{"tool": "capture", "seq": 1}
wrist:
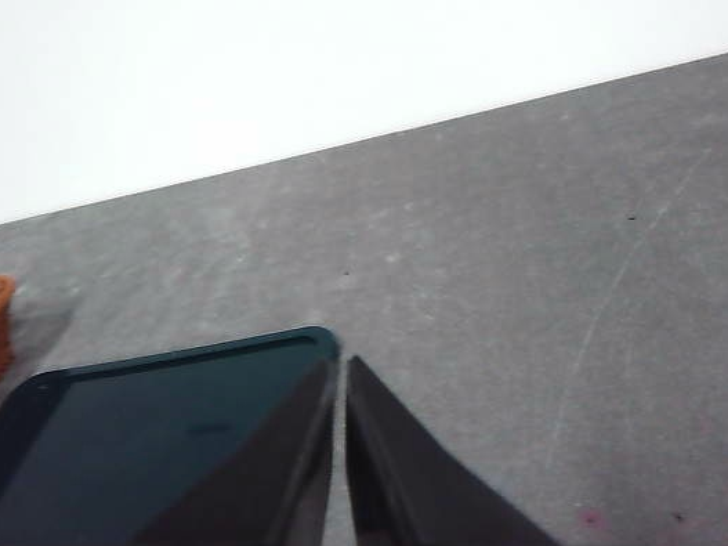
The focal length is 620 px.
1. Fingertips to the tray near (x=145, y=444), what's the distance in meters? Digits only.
0.328
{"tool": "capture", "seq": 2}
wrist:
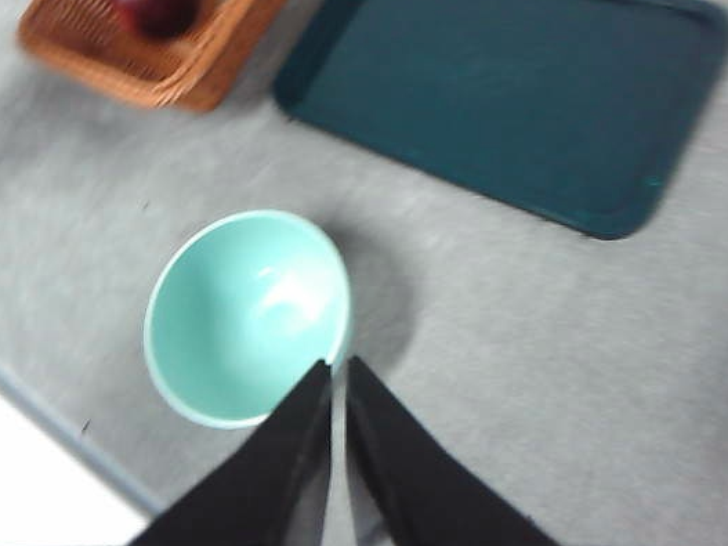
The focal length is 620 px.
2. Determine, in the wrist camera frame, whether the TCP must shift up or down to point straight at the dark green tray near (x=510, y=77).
up
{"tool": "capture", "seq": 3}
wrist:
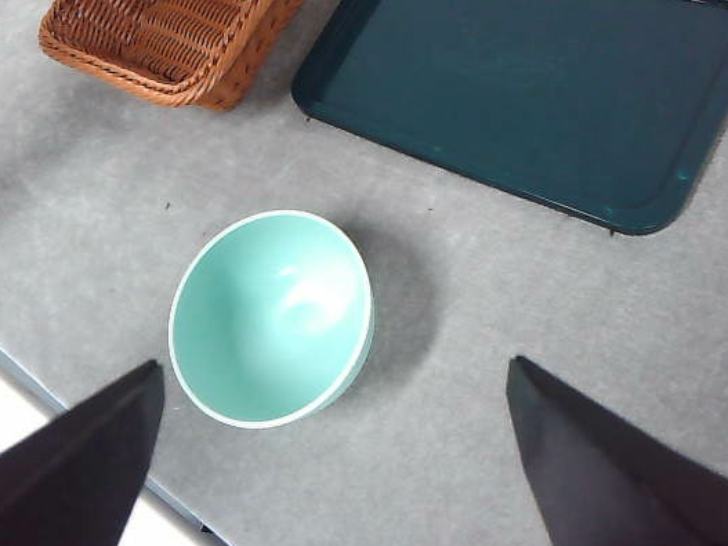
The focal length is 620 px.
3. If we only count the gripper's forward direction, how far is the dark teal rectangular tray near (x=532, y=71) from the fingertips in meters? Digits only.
0.297
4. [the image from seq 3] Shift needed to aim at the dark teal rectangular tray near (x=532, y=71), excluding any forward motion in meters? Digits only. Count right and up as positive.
+0.123, +0.023
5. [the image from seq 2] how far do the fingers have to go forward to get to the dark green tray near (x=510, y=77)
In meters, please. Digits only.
0.302
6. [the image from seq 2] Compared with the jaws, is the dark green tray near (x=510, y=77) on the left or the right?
right
